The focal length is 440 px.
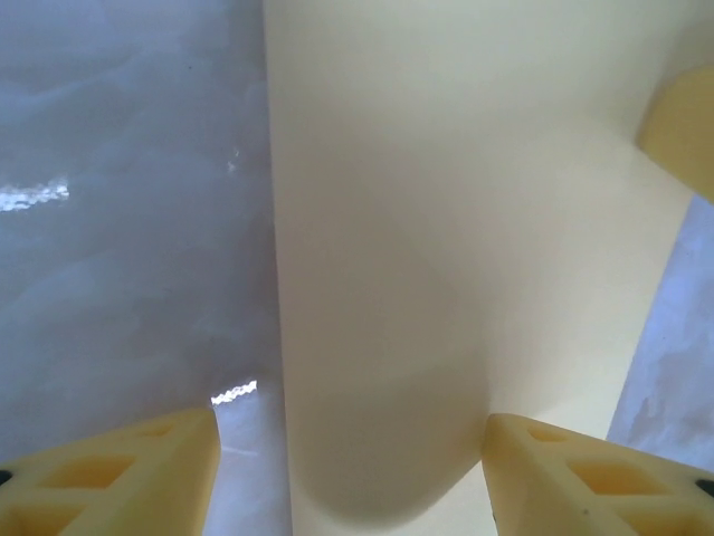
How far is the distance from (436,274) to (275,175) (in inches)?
1.87

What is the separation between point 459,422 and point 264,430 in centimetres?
5.7

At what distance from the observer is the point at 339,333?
0.105 metres

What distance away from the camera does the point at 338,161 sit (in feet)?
0.307

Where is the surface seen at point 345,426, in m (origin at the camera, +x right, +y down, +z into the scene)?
(-0.003, 0.040, 0.112)

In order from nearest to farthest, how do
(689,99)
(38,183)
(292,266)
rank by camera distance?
(38,183) < (292,266) < (689,99)

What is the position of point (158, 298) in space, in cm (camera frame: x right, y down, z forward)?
(-3.9, 0.6, 8.5)

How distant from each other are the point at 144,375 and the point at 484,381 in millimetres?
90

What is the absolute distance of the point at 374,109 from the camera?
0.094m

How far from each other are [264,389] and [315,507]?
40 mm

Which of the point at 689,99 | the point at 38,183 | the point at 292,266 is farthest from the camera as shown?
the point at 689,99

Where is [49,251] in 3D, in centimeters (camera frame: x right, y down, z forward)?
(-5.4, -0.3, 7.5)

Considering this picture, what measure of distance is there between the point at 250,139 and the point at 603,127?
0.098 metres

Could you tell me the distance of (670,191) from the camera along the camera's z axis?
0.471 ft

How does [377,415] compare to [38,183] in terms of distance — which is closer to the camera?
[38,183]

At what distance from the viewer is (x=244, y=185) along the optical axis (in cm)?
8.7

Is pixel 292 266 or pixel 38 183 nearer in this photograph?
pixel 38 183

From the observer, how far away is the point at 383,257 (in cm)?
10.4

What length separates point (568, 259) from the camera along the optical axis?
131 mm

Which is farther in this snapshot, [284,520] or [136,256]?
[284,520]

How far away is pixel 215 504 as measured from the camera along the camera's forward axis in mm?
102

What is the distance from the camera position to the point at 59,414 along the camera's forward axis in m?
0.083
